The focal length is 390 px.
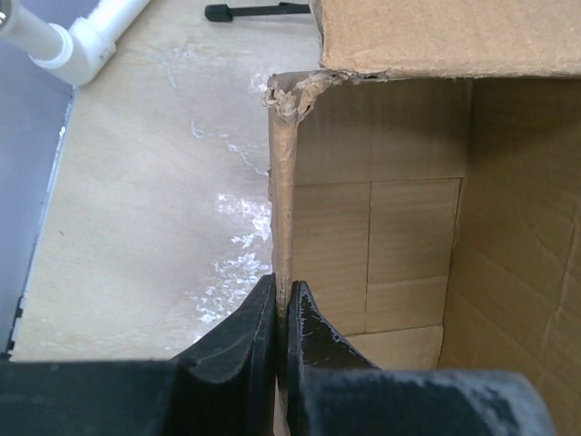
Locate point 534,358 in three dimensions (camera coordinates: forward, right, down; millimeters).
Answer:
(206, 133, 76)

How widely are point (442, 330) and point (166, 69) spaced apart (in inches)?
12.15

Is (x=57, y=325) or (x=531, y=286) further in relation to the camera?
(x=57, y=325)

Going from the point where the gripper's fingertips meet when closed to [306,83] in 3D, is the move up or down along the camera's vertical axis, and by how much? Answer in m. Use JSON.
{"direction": "up", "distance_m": 0.061}

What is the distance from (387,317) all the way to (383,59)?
0.707ft

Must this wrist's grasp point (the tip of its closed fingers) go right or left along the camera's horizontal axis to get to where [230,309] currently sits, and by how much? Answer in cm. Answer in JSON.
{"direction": "left", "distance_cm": 5.0}

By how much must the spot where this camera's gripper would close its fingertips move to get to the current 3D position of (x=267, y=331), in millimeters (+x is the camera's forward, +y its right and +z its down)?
(-55, -4, 2)

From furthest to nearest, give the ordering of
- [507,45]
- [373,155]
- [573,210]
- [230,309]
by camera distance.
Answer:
1. [230,309]
2. [373,155]
3. [573,210]
4. [507,45]

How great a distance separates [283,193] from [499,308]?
0.184m

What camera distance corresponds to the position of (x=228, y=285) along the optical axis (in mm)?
336

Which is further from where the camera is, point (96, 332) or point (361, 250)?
point (96, 332)

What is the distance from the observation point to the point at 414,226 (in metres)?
0.263

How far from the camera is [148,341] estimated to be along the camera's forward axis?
33.7cm

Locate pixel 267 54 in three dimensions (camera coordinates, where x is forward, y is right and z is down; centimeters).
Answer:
(33.7, -2.0, -14.0)

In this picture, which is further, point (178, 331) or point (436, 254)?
point (178, 331)

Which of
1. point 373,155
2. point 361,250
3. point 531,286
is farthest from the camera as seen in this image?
point 361,250

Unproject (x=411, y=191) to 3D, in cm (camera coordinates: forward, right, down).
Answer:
(25.4, 8.0, -1.8)

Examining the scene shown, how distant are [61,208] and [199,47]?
18.2cm

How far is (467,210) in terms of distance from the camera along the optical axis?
25.3 cm

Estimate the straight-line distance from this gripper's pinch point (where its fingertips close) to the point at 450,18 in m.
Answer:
0.103

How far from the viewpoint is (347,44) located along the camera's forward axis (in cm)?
10.3

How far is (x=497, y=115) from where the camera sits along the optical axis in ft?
0.713

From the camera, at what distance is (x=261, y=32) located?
1.107 ft

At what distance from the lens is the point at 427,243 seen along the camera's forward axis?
0.268 m

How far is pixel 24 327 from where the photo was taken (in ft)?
1.121

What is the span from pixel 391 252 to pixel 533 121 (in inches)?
4.61

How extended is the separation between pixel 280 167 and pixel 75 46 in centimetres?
27.4
